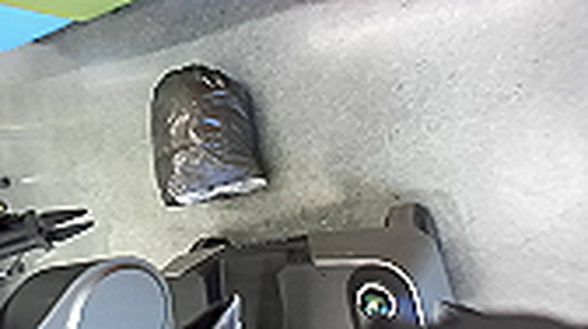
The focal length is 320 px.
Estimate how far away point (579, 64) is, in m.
0.521
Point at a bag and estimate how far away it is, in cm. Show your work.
Pixel: (204, 134)
Endpoints: (154, 141), (254, 124)
Apparent size = sqrt((254 - 154)^2 + (141 - 124)^2) = 101 px
True size: about 23.3 cm
Distance = focal length * true size / apparent size = 320 * 23.3 / 101 = 73.8 cm
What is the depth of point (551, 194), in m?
0.562
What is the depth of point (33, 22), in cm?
101.9
